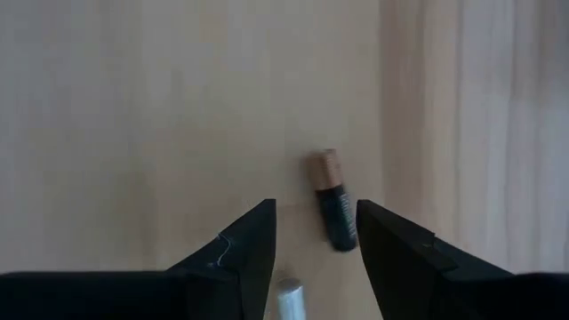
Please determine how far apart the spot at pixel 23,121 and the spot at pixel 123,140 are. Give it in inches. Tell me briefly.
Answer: The spot at pixel 23,121 and the spot at pixel 123,140 are 1.4 inches apart.
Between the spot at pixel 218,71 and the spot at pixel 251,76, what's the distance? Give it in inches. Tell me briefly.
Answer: The spot at pixel 218,71 and the spot at pixel 251,76 are 0.6 inches apart.
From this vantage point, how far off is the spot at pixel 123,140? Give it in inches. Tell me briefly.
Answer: The estimated depth of the spot at pixel 123,140 from the camera is 4.7 inches.
